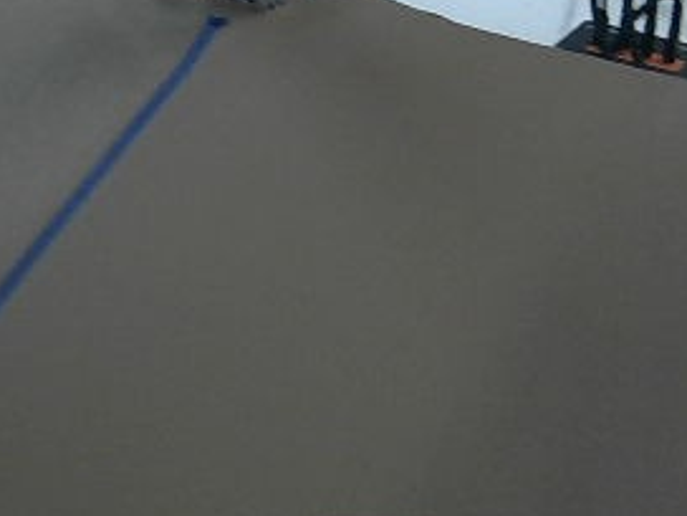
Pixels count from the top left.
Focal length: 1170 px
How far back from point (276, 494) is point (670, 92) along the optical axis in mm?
90

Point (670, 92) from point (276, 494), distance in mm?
284

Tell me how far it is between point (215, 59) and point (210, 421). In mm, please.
235

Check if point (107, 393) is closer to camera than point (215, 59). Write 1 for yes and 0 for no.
1

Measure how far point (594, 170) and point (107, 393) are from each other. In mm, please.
260

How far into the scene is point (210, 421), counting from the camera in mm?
537

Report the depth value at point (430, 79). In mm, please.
636

